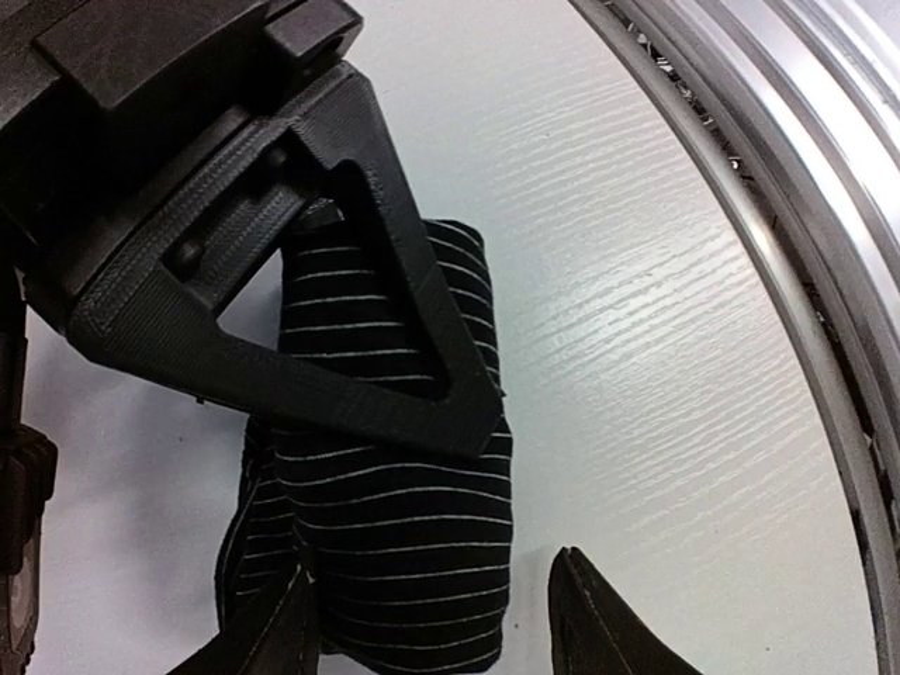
The loose roll at <401, 543> lies roughly 14 millimeters from the fingertips.
